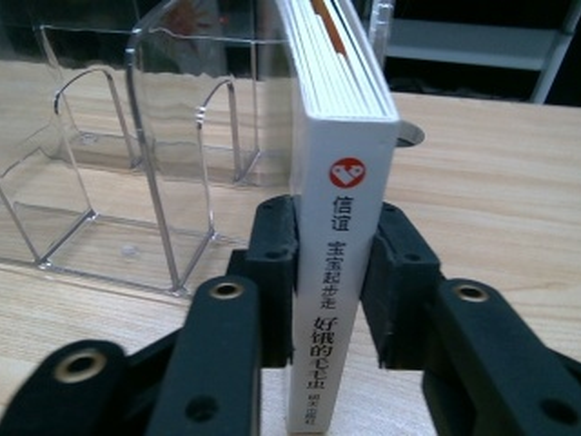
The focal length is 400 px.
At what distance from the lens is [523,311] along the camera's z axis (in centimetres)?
19.5

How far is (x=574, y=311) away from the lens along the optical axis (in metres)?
0.195

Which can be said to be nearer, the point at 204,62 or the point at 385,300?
the point at 385,300

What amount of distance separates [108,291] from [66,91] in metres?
0.288

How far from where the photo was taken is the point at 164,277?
0.212 m

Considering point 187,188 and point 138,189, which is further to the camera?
point 138,189

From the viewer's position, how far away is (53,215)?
8.38 inches

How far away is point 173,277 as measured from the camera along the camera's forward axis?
190 millimetres

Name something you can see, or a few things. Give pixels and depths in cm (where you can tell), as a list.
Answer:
- white hardcover book (336, 226): 7.6 cm
- clear acrylic rack (91, 182)

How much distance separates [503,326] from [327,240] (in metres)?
0.034

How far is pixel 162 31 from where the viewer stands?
145 millimetres

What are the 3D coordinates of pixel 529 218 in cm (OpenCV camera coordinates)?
(15.3, 0.1, 25.0)

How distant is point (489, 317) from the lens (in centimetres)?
6.3

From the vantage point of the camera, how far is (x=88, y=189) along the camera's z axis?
0.274 metres

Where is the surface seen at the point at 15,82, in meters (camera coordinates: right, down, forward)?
(-0.125, -0.062, 0.179)

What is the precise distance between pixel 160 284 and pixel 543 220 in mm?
235

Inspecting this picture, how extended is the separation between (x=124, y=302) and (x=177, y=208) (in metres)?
0.063

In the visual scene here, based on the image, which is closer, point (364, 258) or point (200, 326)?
point (200, 326)
